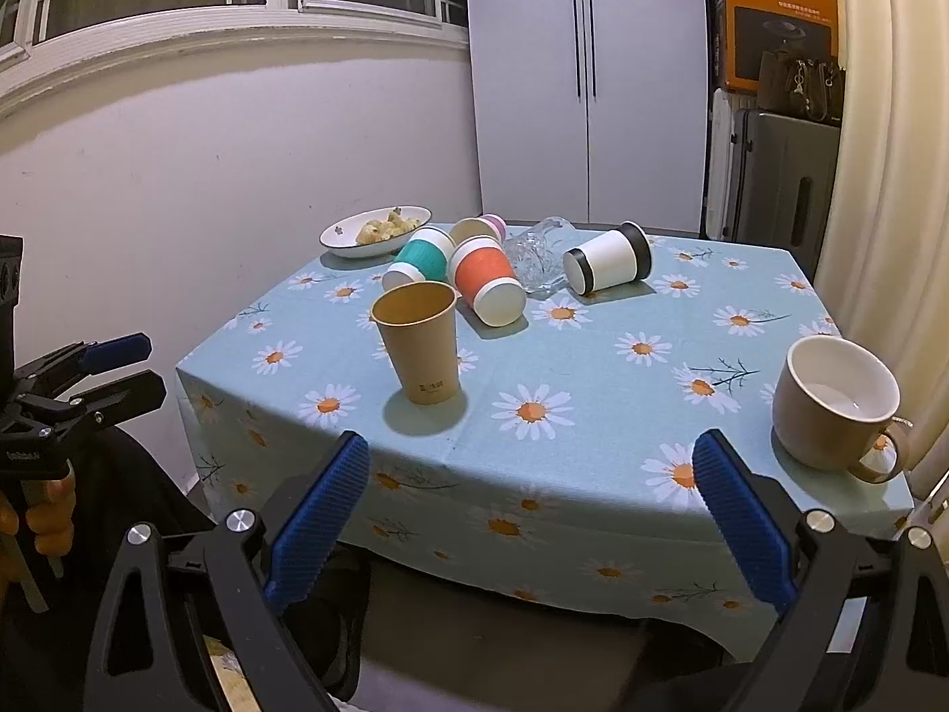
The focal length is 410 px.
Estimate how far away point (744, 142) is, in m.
1.085
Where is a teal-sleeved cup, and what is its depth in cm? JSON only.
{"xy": [423, 258], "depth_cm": 48.1}
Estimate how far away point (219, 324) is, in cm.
70.3
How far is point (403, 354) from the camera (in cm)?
31.0
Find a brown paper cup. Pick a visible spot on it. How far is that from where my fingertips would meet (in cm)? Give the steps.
Where the fingertips would meet: pixel (531, 438), depth ≈ 12.9 cm
Brown paper cup: pixel (426, 364), depth ≈ 31.8 cm
Ahead = object depth - fingertip depth = 31.8 - 12.9 = 18.9 cm
Right of the fingertips ≈ -8.1 cm
Down from the fingertips ≈ -0.5 cm
Distance = √(ahead² + right² + down²) = √(18.9² + (-8.1)² + (-0.5)²) = 20.6 cm
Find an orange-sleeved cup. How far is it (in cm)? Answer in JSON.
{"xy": [479, 270], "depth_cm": 43.2}
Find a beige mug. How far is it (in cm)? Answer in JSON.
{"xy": [837, 397], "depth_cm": 27.4}
